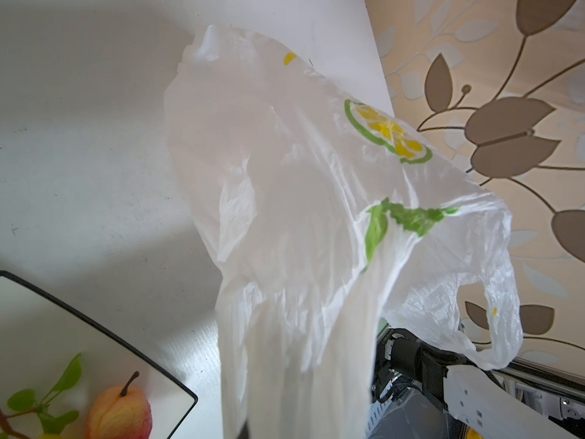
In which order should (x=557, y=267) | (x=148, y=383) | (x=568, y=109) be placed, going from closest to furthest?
(x=148, y=383), (x=568, y=109), (x=557, y=267)

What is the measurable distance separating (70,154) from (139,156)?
0.06m

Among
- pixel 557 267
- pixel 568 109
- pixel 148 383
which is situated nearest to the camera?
pixel 148 383

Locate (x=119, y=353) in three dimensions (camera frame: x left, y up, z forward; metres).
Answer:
(0.175, -0.126, 0.242)

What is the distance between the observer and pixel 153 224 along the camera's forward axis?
0.897 feet

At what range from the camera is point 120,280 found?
25.3 centimetres

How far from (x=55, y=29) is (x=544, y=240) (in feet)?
2.75

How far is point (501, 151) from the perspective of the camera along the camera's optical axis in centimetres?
52.1

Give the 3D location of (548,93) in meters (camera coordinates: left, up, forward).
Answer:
(-0.456, 0.210, 0.444)

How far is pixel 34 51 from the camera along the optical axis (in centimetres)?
22.5

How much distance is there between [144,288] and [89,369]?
0.258ft

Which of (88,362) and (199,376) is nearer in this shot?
(88,362)

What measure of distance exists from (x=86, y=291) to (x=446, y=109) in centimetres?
71.3

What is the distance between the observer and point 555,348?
57.5cm

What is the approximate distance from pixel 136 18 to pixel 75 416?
39.1cm

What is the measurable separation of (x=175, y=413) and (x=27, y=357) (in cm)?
14.7

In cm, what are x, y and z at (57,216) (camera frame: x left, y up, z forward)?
(22.4, 0.3, 22.7)

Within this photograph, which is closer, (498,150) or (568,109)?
(568,109)

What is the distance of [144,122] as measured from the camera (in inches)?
10.85

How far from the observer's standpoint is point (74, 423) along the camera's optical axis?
21.9 centimetres

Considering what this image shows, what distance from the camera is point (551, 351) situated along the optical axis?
0.58 meters

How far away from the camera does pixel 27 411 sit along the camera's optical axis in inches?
7.98

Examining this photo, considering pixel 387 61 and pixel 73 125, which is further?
pixel 387 61
